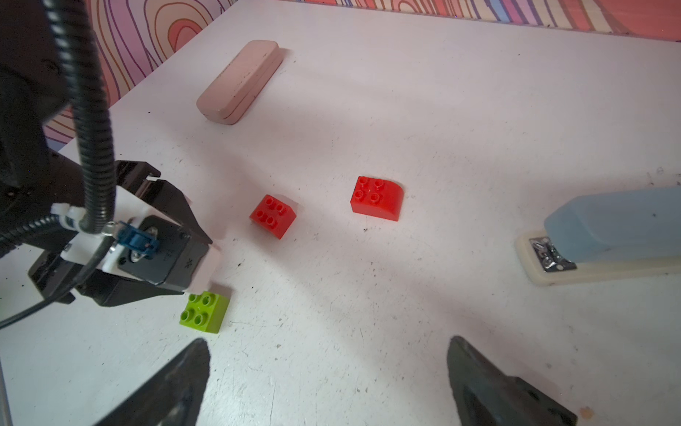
Range to the spot at pixel (542, 278)? (in inches)
Answer: About 7.8 inches.
Camera-to-spot at pixel (442, 321) range? (in inches)
Answer: About 8.1 inches.
What's the depth to the spot at pixel (470, 41)? (in inches)
Answer: About 14.2 inches.
Can you tell how far the spot at pixel (621, 390) is from the camera? (in inches)
Answer: About 6.7 inches.
depth of the spot at pixel (404, 281)
(in inches)
Answer: About 8.9 inches.
